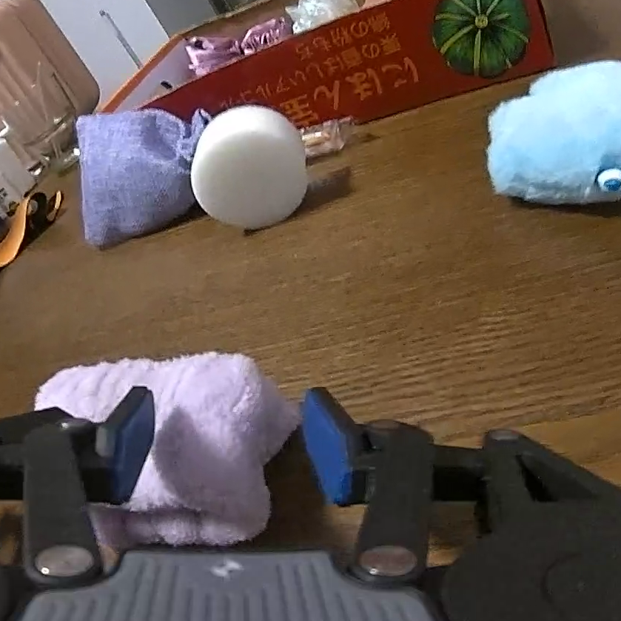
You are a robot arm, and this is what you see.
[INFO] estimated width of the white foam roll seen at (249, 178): 58 millimetres
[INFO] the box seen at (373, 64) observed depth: 296 millimetres
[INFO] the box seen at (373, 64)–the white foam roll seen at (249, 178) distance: 105 millimetres
